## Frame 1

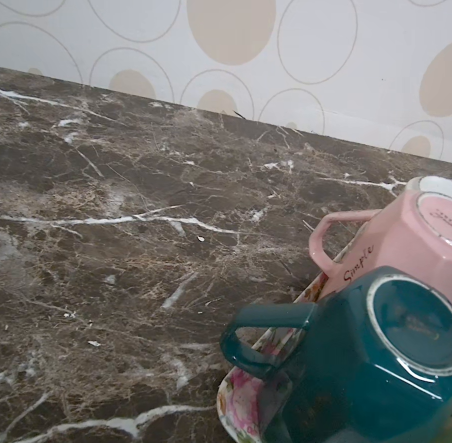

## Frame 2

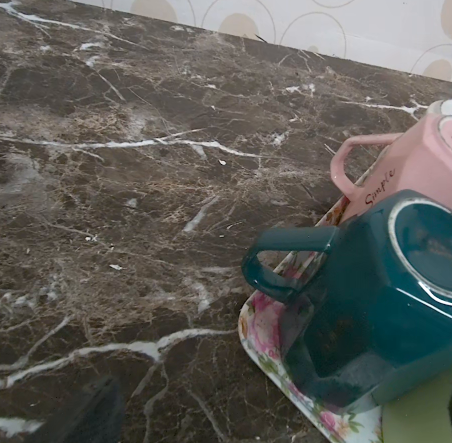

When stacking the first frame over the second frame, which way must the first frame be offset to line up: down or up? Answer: up
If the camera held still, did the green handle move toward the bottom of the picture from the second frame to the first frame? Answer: yes
